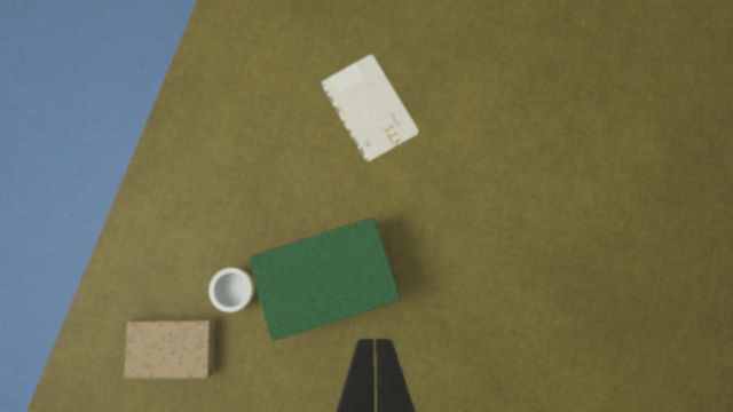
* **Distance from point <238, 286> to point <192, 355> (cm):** 6.5
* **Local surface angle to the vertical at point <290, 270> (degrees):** 90
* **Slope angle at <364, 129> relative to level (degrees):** 0
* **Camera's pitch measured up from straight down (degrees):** 7
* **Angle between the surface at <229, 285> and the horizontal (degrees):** 1
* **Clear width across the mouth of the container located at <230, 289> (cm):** 2.8
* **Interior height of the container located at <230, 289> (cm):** 1.2
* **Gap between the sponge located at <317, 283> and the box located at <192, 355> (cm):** 5.3
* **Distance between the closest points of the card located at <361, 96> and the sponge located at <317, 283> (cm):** 5.3
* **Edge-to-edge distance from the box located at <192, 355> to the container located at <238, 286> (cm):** 1.4
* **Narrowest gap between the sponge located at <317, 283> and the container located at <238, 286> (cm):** 1.0
